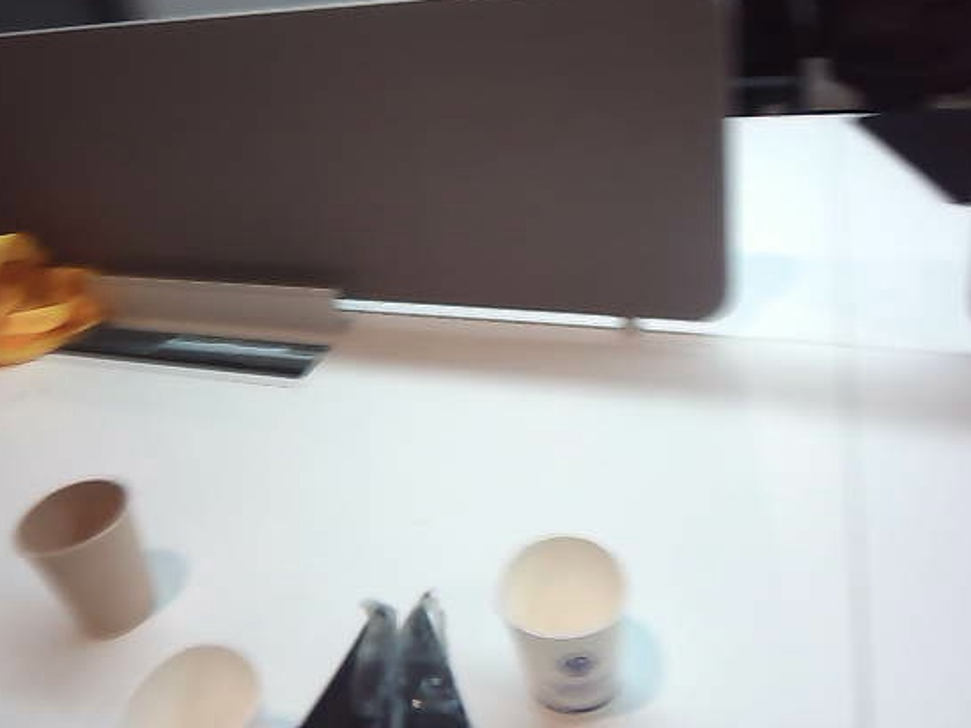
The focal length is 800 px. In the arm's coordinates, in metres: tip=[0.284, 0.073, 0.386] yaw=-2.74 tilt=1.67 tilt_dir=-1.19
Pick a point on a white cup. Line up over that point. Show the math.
White cup: at (562, 620)
Where the gripper would land: below the picture
Gap right in the picture ≈ 0.015 m
Gap up in the picture ≈ 0.292 m
Picture right, in the arm's axes = (cos(yaw), sin(yaw)) = (cos(-2.74), sin(-2.74)) = (-0.920, -0.391)
Picture up, in the arm's axes = (-sin(yaw), cos(yaw)) = (0.391, -0.920)
Move = gap right × picture right + gap up × picture up = 0.015 × (-0.920, -0.391) + 0.292 × (0.391, -0.920) = (0.100, -0.275) m
New position = tip + move = (0.284, 0.073) + (0.100, -0.275) = (0.384, -0.202) m
Length of the move = √(0.100² + (-0.275)²) = 0.293 m
Lined up to begin with (within 0.02 m)? 0.293 ≥ 0.02, so no
